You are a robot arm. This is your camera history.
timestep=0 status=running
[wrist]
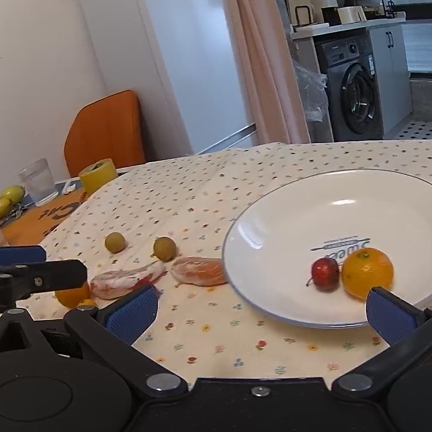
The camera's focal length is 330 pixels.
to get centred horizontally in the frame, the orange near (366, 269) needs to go left.
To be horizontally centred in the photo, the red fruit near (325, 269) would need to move left.
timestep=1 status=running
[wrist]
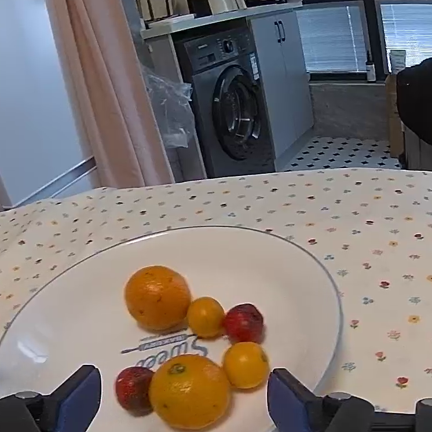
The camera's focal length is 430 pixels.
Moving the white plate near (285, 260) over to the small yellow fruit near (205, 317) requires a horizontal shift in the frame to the left.
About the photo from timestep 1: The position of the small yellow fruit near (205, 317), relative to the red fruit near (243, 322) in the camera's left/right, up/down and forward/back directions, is 2.0 cm left, 0.2 cm up and 1.6 cm forward.
